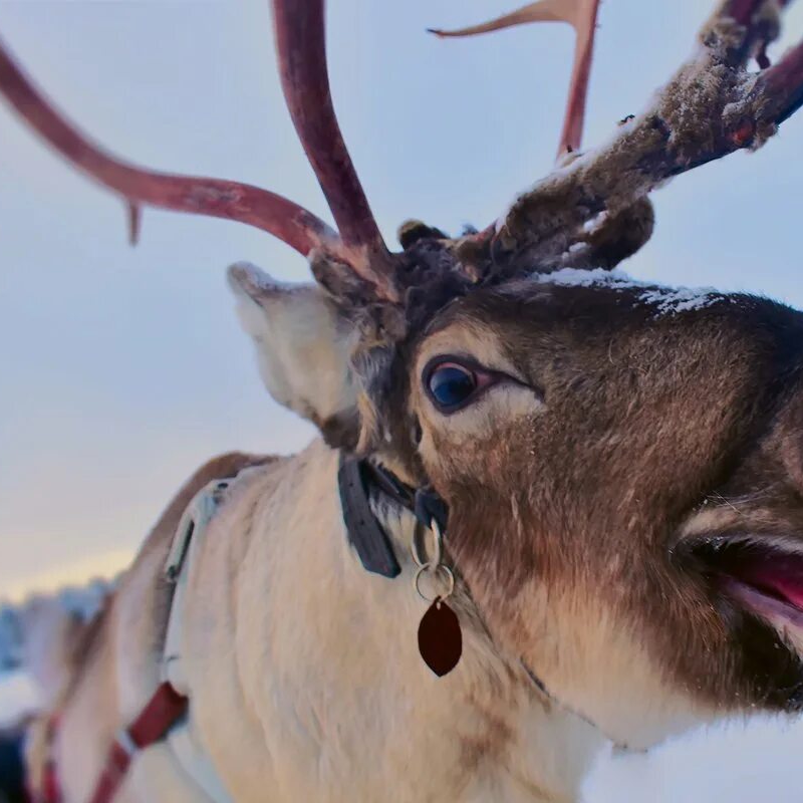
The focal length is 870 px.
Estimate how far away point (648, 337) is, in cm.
47.7
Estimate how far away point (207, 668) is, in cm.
64.9
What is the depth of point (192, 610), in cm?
68.2
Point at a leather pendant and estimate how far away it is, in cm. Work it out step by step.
Pixel: (440, 638)
Endpoints: (438, 597), (441, 677)
Apparent size = √((441 - 438)² + (677 - 597)²) = 80 px
Actual size ≈ 4.8 cm
Depth = focal length · actual size / apparent size = 870 · 4.8 / 80 = 52.2 cm
